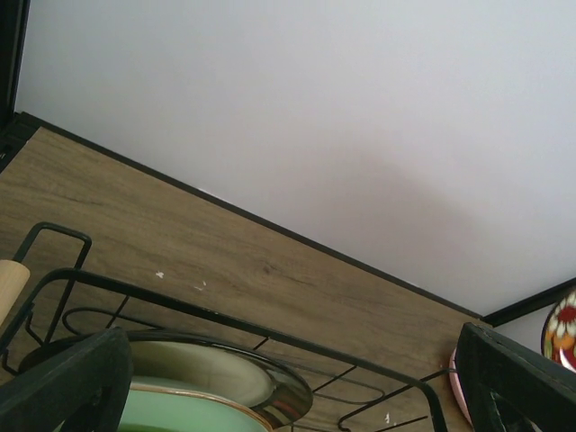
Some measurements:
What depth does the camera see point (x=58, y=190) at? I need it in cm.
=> 44.7 centimeters
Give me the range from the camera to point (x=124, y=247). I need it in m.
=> 0.458 meters
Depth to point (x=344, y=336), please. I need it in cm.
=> 60.5 centimeters
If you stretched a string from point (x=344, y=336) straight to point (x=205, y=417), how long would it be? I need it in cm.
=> 40.2 centimeters
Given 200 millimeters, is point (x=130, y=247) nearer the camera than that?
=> no
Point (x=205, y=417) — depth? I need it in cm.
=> 23.7 centimeters
